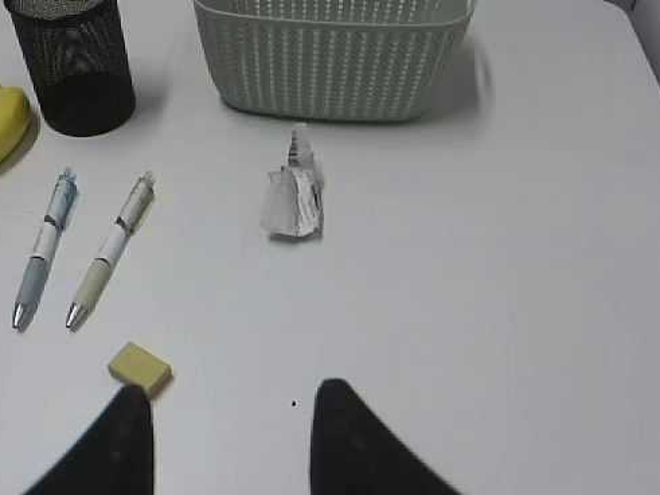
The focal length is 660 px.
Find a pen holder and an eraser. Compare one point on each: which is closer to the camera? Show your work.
Pen holder: at (70, 61), depth ≈ 48.6 cm
Eraser: at (140, 369), depth ≈ 38.0 cm
Depths: 38.0 < 48.6
Closer: eraser
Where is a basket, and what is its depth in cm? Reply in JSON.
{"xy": [332, 55], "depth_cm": 47.3}
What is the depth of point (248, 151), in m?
0.513
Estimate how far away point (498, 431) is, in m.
0.360
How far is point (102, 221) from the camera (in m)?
0.472
